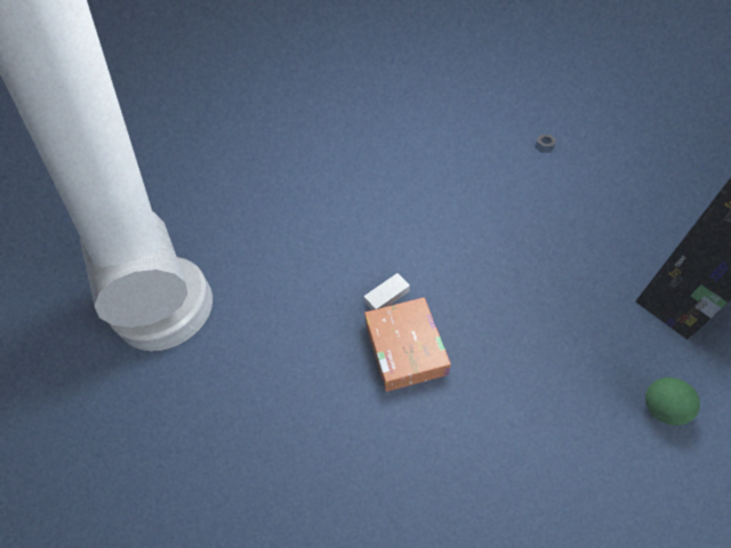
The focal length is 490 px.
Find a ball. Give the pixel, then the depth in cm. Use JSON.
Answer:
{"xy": [672, 401], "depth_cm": 46.6}

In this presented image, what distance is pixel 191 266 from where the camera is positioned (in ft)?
1.965

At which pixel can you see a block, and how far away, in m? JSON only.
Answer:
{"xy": [387, 292], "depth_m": 0.587}

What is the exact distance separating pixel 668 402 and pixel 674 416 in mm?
14

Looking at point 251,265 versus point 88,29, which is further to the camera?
point 251,265

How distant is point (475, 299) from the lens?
59.1cm

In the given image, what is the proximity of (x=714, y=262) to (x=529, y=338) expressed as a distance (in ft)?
0.632

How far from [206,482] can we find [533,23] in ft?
3.123

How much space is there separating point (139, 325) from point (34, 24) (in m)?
0.315

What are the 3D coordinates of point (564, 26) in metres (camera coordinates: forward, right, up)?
(0.922, 0.377, 0.467)

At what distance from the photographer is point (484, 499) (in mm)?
465

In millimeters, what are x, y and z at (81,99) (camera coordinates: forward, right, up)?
(352, -205, 126)

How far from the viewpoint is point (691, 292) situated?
0.507 m

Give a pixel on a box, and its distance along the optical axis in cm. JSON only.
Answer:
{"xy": [407, 344], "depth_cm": 53.1}

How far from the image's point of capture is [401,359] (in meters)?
0.521

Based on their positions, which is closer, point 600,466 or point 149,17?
point 600,466

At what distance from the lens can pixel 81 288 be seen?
63.2 cm

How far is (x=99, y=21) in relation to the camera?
102.7 cm

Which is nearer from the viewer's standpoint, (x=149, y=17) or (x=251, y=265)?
(x=251, y=265)

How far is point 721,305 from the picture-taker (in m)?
0.487
